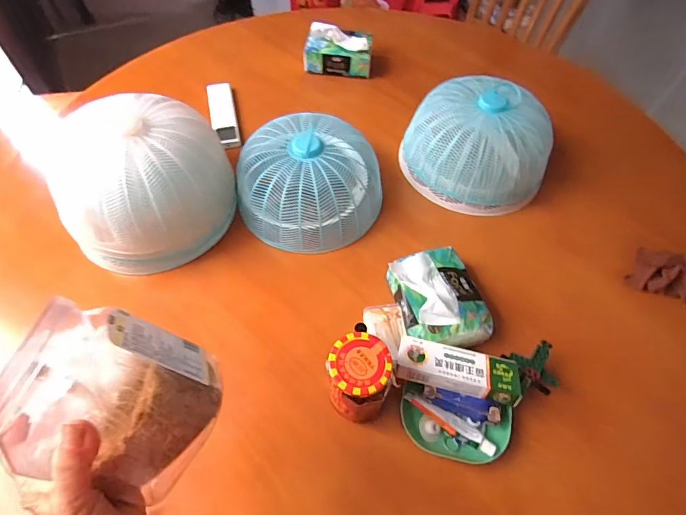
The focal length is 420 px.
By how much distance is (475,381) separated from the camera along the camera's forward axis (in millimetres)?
478

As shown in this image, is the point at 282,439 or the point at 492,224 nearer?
the point at 282,439

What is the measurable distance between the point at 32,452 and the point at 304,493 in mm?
292

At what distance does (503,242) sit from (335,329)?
0.316 meters

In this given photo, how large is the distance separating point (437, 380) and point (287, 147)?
0.388 m

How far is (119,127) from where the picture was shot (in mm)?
568

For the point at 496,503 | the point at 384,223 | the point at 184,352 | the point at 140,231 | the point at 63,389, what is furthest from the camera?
the point at 384,223

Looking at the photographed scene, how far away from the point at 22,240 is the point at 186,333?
309 mm

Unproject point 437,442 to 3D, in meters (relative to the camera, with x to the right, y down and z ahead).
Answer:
(0.111, 0.217, 0.500)

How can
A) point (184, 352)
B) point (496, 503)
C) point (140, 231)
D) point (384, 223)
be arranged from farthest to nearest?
point (384, 223), point (140, 231), point (496, 503), point (184, 352)

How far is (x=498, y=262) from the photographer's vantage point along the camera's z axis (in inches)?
26.28

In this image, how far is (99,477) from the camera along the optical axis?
28.2cm

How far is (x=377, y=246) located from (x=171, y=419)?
412mm

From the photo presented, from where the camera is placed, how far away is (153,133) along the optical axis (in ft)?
1.791

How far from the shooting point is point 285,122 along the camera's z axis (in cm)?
66.3

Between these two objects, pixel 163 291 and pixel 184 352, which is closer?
pixel 184 352

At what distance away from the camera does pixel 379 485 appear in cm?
48.5

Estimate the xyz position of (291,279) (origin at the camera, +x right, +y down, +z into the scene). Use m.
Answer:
(-0.075, 0.032, 0.615)

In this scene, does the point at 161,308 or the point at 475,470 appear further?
the point at 161,308

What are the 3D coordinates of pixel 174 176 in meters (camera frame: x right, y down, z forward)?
(-0.214, -0.103, 0.535)

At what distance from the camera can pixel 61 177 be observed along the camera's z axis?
1.807 ft

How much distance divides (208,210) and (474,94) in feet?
1.458

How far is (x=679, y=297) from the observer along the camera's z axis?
59.2 cm
